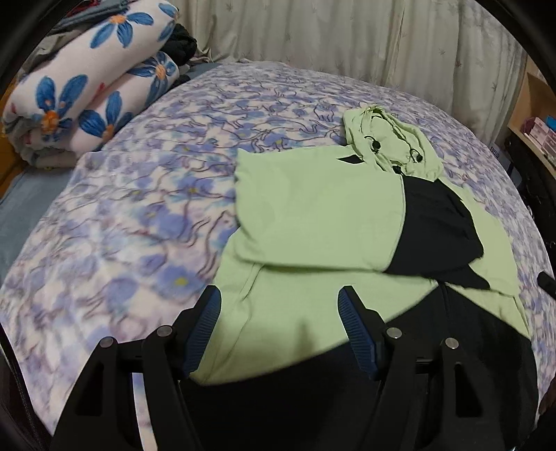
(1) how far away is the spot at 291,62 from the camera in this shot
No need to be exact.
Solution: I'd estimate 97cm.
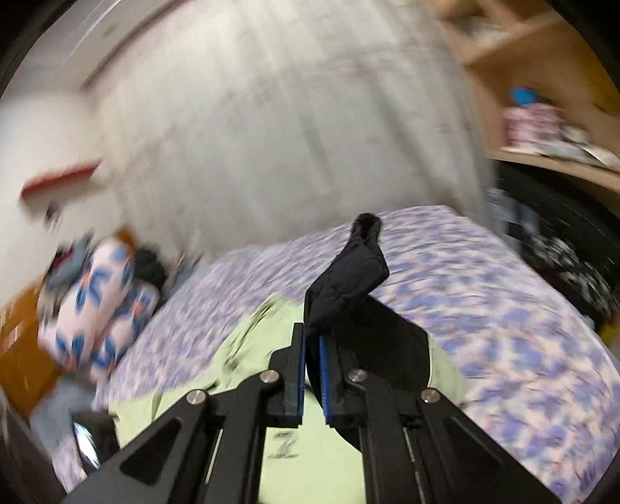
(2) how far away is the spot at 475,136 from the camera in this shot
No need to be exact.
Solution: I'd estimate 85cm.
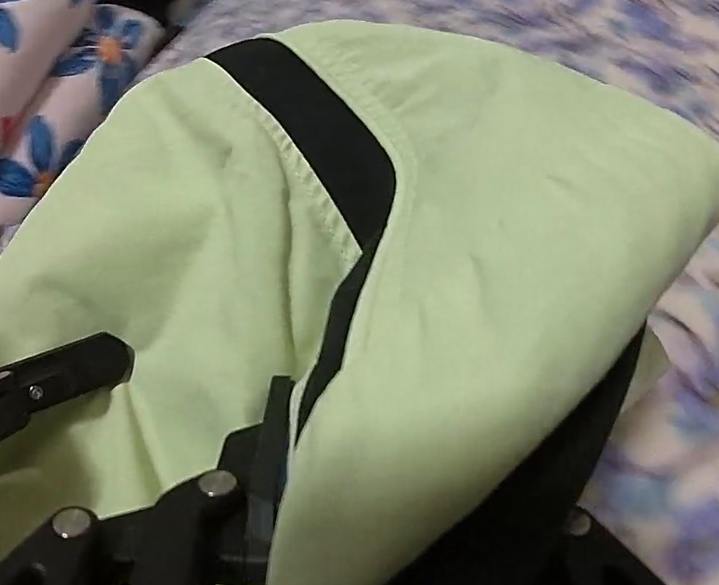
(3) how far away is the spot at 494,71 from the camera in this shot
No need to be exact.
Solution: I'd estimate 13cm.
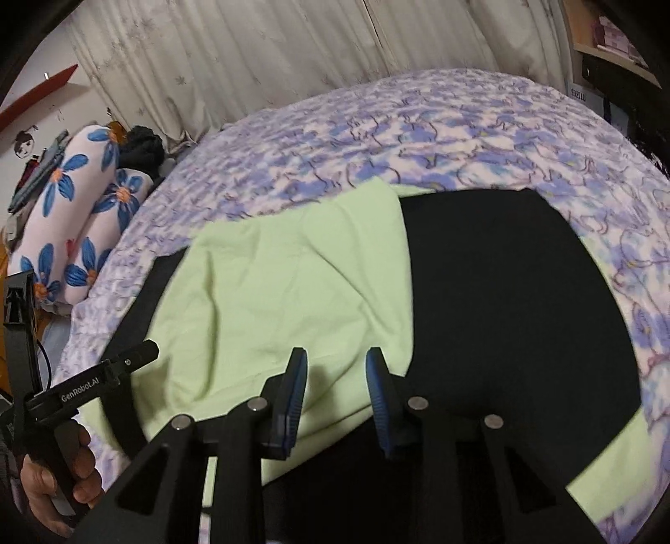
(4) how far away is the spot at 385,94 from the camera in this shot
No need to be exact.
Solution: I'd estimate 56cm.
